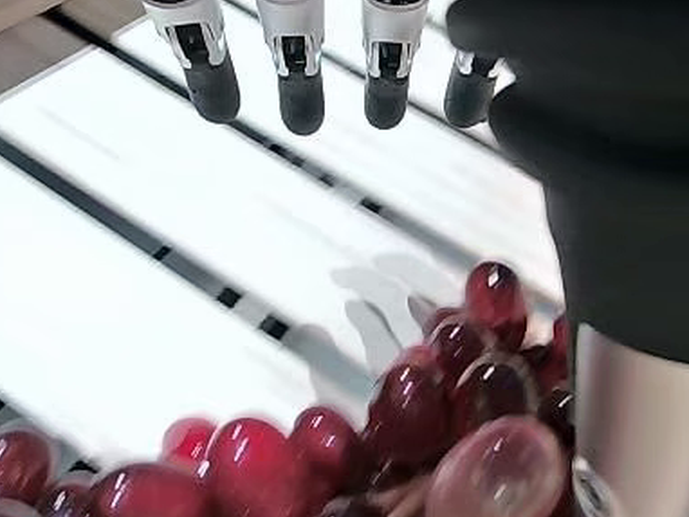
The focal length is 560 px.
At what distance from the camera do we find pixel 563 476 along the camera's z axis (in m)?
0.11

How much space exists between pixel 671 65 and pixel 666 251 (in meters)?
0.02

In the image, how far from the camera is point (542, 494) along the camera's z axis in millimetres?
105

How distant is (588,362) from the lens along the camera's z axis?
0.07 meters

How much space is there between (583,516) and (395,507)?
4.3 centimetres

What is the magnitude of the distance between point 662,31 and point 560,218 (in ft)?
0.07

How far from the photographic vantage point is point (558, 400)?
0.14 meters

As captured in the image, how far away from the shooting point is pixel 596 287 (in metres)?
0.06

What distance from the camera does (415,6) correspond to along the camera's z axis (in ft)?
0.43

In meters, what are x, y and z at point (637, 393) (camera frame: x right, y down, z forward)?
(0.034, 0.016, 0.064)

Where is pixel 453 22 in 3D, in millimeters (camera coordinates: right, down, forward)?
(12, -25, 59)

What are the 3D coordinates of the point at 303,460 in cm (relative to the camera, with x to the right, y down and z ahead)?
(-0.9, 4.7, 13.2)

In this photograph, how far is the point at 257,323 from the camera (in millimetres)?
198

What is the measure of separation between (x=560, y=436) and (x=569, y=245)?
0.233 feet

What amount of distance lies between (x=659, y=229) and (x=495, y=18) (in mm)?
25

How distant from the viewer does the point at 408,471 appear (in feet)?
0.43

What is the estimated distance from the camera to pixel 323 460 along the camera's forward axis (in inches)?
5.20
